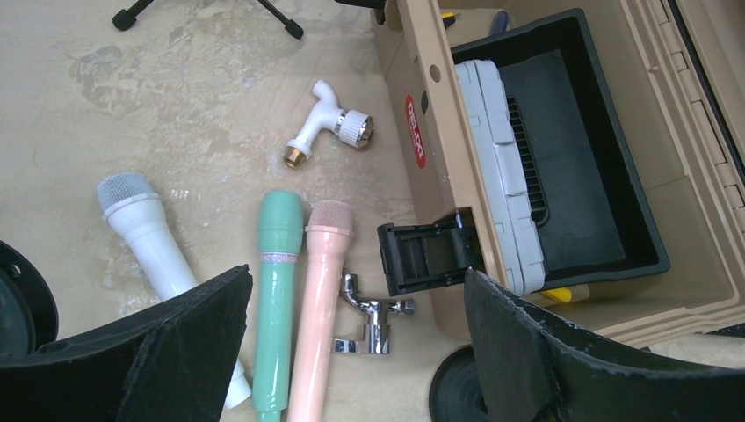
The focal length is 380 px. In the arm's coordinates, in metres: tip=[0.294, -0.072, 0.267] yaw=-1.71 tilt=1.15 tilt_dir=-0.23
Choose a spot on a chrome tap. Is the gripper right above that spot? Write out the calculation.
Chrome tap: at (376, 308)
Spot straight below the gripper: (320, 307)
Error right in the picture ≈ 0.056 m
Error up in the picture ≈ 0.001 m
Picture right, in the arm's axes = (cos(yaw), sin(yaw)) = (cos(-1.71), sin(-1.71)) = (-0.139, -0.990)
Picture up, in the arm's axes = (-sin(yaw), cos(yaw)) = (0.990, -0.139)
Move = error right × picture right + error up × picture up = 0.056 × (-0.139, -0.990) + 0.001 × (0.990, -0.139) = (-0.007, -0.056) m
New position = tip + move = (0.294, -0.072) + (-0.007, -0.056) = (0.287, -0.128) m
Distance to move = √((-0.007)² + (-0.056)²) = 0.056 m
Lined up (within 0.02 m)? 0.056 ≥ 0.02, so no
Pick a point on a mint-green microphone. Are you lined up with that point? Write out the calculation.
Mint-green microphone: at (280, 214)
Spot straight below the gripper: (320, 307)
Error right in the picture ≈ -0.043 m
Error up in the picture ≈ 0.084 m
Picture right, in the arm's axes = (cos(yaw), sin(yaw)) = (cos(-1.71), sin(-1.71)) = (-0.139, -0.990)
Picture up, in the arm's axes = (-sin(yaw), cos(yaw)) = (0.990, -0.139)
Move = error right × picture right + error up × picture up = -0.043 × (-0.139, -0.990) + 0.084 × (0.990, -0.139) = (0.089, 0.031) m
New position = tip + move = (0.294, -0.072) + (0.089, 0.031) = (0.383, -0.041) m
Distance to move = √(0.089² + 0.031²) = 0.094 m
Lined up (within 0.02 m)? 0.094 ≥ 0.02, so no
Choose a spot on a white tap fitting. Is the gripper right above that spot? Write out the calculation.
White tap fitting: at (350, 123)
Spot straight below the gripper: (320, 307)
Error right in the picture ≈ 0.021 m
Error up in the picture ≈ 0.194 m
Picture right, in the arm's axes = (cos(yaw), sin(yaw)) = (cos(-1.71), sin(-1.71)) = (-0.139, -0.990)
Picture up, in the arm's axes = (-sin(yaw), cos(yaw)) = (0.990, -0.139)
Move = error right × picture right + error up × picture up = 0.021 × (-0.139, -0.990) + 0.194 × (0.990, -0.139) = (0.189, -0.048) m
New position = tip + move = (0.294, -0.072) + (0.189, -0.048) = (0.483, -0.120) m
Distance to move = √(0.189² + (-0.048)²) = 0.195 m
Lined up (within 0.02 m)? 0.195 ≥ 0.02, so no
